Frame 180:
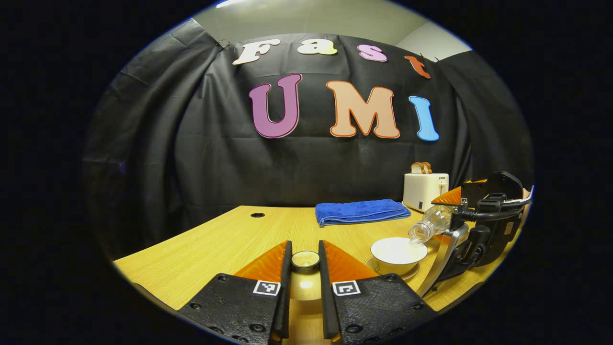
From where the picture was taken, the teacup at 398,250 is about 15.8 cm away.
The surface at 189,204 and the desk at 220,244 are 39.0 cm apart.
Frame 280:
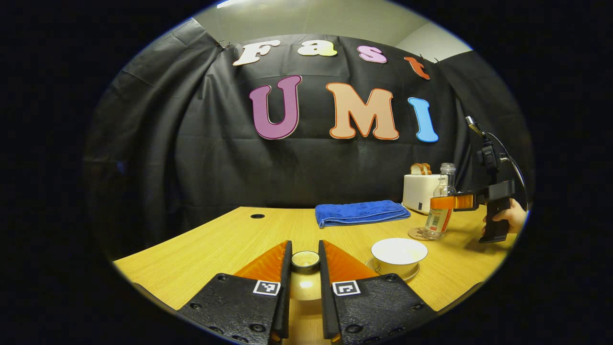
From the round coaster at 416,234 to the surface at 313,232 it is 28.0 cm.
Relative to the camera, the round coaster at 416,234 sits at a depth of 28.4 cm.
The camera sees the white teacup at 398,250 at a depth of 15.9 cm.
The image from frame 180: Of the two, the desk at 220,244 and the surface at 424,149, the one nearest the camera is the desk at 220,244.
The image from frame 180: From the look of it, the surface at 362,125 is 60.5 cm from the camera.
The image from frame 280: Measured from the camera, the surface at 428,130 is 57.1 cm away.
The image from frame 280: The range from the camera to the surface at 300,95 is 61.5 cm.
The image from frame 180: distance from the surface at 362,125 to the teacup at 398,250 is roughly 58.7 cm
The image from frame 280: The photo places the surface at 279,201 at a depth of 67.5 cm.
